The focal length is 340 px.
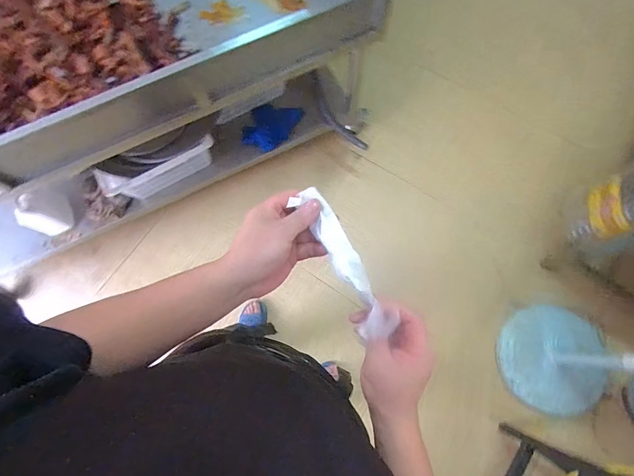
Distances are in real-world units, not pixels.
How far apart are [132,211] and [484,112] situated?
5.298ft

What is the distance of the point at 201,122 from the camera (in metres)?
1.07

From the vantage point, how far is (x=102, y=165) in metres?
1.00

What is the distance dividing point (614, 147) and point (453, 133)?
2.078ft

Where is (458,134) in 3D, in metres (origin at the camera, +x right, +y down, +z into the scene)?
(0.691, -0.507, 1.677)

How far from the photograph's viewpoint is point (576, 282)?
1.32 metres

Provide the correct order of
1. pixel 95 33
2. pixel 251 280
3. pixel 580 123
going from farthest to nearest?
pixel 580 123, pixel 95 33, pixel 251 280

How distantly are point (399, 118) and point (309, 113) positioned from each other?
0.60 metres

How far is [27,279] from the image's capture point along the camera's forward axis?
1.23 m

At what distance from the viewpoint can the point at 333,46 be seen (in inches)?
39.10

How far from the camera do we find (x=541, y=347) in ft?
3.99

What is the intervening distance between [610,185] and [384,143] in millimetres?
934

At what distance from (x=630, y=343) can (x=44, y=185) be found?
197.0 centimetres

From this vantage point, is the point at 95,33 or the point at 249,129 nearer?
the point at 95,33

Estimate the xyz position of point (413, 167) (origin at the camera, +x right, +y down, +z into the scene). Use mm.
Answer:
(487, -355, 1734)

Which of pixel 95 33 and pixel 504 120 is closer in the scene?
pixel 95 33

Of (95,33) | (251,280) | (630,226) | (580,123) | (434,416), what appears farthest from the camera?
(580,123)

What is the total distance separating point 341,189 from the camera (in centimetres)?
144.6

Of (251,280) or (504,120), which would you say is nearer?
(251,280)

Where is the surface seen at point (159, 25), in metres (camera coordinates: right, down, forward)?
(-0.401, -0.541, 0.874)

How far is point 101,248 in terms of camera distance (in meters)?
1.28

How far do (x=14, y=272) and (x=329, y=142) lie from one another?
1.21m

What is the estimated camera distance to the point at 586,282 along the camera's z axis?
4.253 ft
